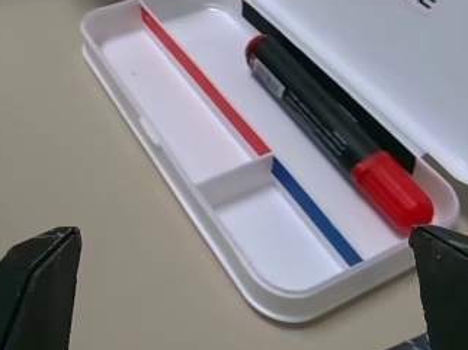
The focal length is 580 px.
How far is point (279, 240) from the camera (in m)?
0.213
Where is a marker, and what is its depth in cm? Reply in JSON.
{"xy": [345, 143], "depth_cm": 23.0}
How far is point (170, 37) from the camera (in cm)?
28.2
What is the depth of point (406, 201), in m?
0.210
